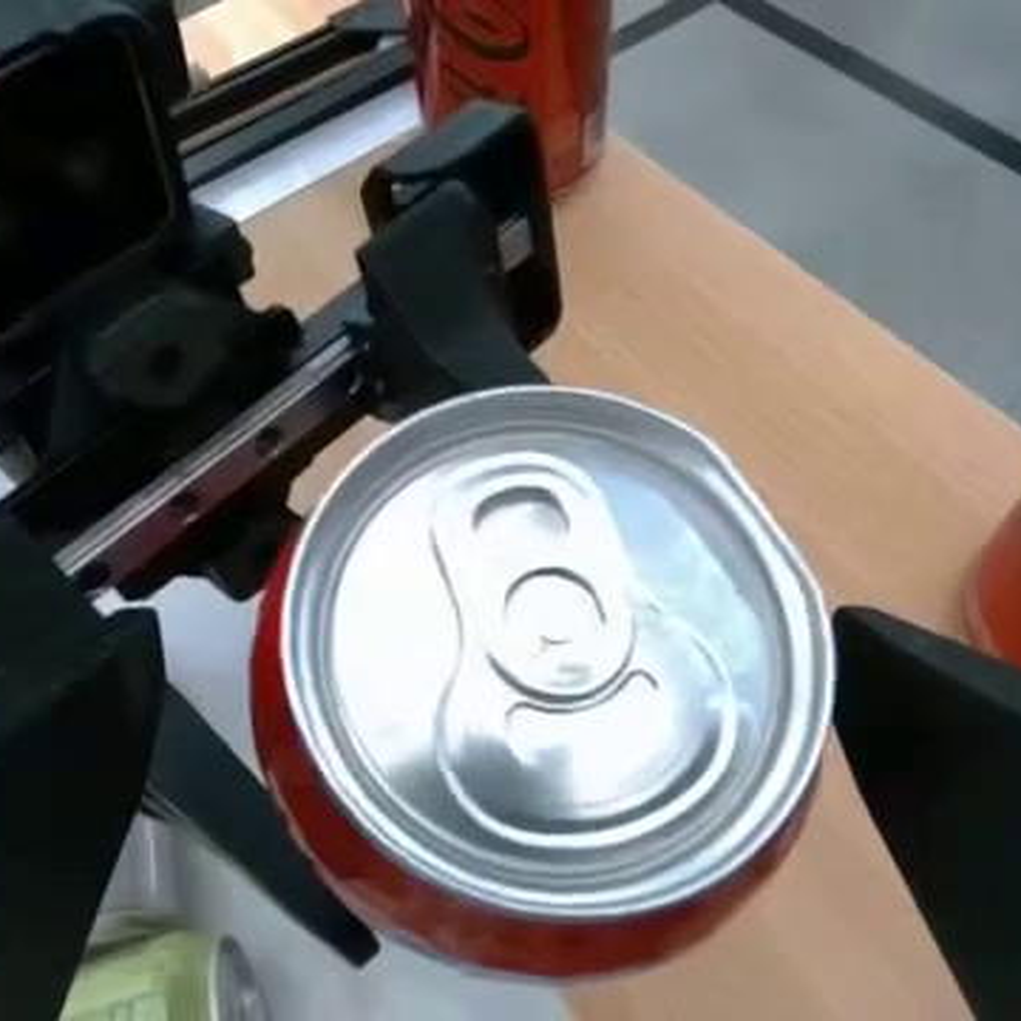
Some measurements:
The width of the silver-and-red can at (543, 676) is 6 cm.
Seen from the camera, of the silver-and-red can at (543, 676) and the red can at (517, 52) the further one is the red can.
